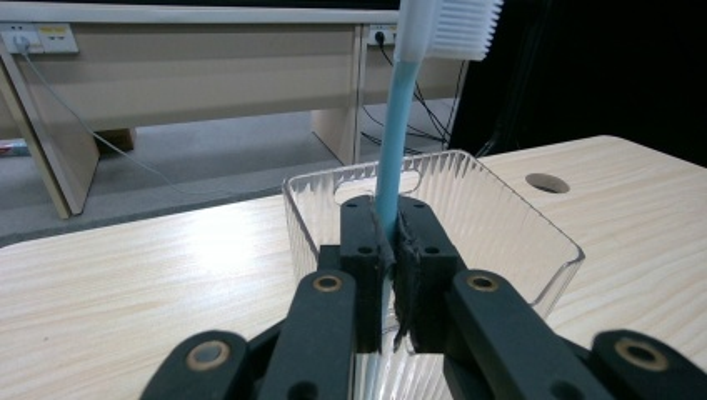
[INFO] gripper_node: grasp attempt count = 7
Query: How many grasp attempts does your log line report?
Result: The log line reports 7 grasp attempts.
Query: Based on this photo, what's the distance between pixel x=377, y=377 and the toothbrush located at x=397, y=135 (meters)? No need to be exact.
Result: 0.07 m.
Query: I need to know which is nearer the camera, the toothbrush located at x=397, y=135 or pixel x=352, y=62.
Result: The toothbrush located at x=397, y=135.
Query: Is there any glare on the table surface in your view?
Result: Yes, there is a bright patch of reflected light on the left part of the table.
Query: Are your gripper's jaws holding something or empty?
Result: Holding something.
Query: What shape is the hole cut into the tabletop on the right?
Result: Round.
